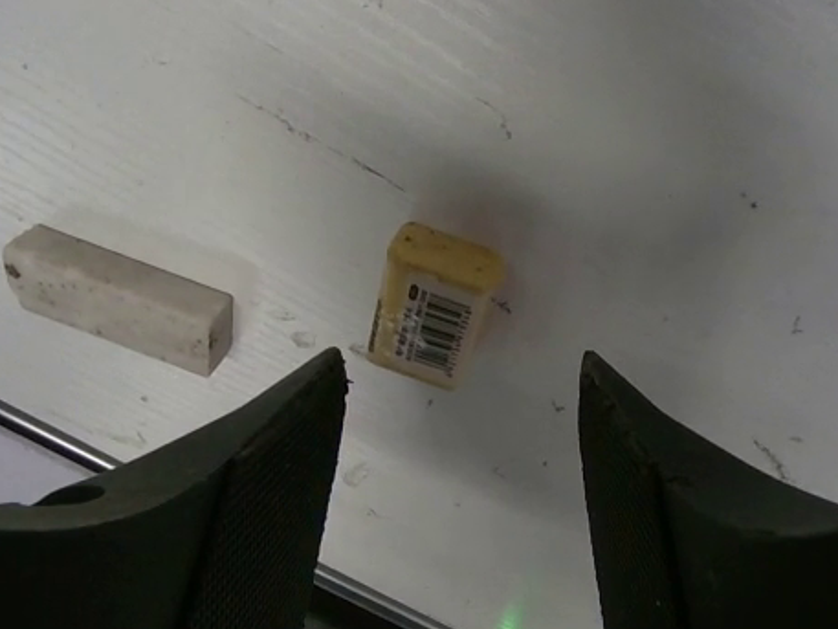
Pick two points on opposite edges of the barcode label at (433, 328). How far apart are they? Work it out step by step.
True size ≈ 1.4 cm
Edges: (401, 319), (465, 337)
Size in the image = √((465 - 401)² + (337 - 319)²) = 66 px
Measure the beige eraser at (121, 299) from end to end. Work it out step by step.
True size ≈ 5.7 cm
Edges: (4, 256), (229, 340)
Size in the image = √((229 - 4)² + (340 - 256)²) = 240 px
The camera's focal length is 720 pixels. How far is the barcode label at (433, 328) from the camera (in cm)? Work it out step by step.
Distance = focal length × true size / size in the image = 720 × 1.4 / 66 = 15.3 cm
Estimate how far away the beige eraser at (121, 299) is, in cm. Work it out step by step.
Distance = focal length × true size / size in the image = 720 × 5.7 / 240 = 17.1 cm
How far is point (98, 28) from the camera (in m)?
0.141
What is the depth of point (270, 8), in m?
0.130
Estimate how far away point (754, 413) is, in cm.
16.2
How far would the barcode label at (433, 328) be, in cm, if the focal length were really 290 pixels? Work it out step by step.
Distance = focal length × true size / size in the image = 290 × 1.4 / 66 = 6.2 cm
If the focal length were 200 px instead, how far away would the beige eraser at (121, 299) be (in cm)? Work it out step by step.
Distance = focal length × true size / size in the image = 200 × 5.7 / 240 = 4.8 cm
